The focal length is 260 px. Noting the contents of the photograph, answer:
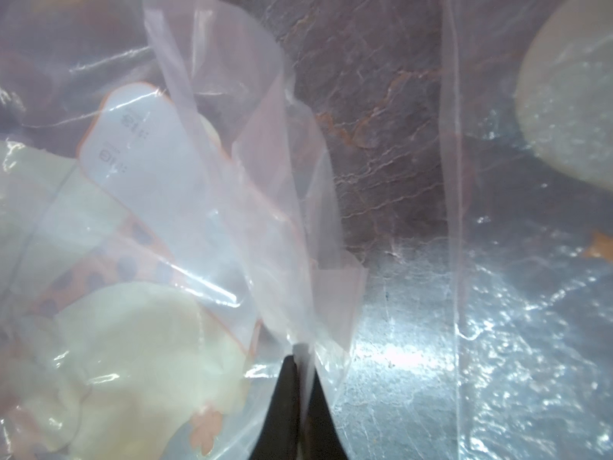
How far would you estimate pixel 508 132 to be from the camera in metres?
0.111

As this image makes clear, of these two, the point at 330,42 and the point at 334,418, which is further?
the point at 334,418

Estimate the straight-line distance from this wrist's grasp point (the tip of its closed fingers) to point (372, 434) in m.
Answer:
0.105

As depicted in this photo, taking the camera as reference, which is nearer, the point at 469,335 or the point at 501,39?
the point at 501,39

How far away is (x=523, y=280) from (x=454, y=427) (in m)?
0.082

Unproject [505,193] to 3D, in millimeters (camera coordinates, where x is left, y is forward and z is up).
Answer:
(-87, 115, 15)

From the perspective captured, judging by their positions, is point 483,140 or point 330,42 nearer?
point 483,140

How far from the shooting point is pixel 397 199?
13.6cm

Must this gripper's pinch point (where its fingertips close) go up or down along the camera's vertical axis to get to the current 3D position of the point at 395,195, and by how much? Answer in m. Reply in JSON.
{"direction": "up", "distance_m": 0.066}

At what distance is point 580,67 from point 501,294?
0.088 metres

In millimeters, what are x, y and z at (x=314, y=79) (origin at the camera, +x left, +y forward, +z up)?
(-4, 145, 79)

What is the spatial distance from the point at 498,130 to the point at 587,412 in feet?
0.388

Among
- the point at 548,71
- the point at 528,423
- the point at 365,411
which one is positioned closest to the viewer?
the point at 548,71

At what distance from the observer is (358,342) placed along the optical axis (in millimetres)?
158

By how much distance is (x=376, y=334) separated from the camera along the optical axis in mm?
153

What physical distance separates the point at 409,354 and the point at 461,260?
5.7cm

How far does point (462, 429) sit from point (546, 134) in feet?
0.452

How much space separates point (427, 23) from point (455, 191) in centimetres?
7.3

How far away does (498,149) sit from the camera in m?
0.113

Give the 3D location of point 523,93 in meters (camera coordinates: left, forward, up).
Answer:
(-0.088, 0.107, 0.052)

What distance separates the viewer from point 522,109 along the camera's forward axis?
10.8 cm

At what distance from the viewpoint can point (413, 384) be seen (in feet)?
0.482

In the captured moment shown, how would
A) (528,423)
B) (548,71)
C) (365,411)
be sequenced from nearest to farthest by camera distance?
(548,71) < (528,423) < (365,411)

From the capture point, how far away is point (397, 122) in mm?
130

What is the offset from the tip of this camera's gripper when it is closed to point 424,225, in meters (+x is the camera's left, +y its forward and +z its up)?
(-0.061, 0.036, 0.051)

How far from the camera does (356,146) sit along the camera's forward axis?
140mm
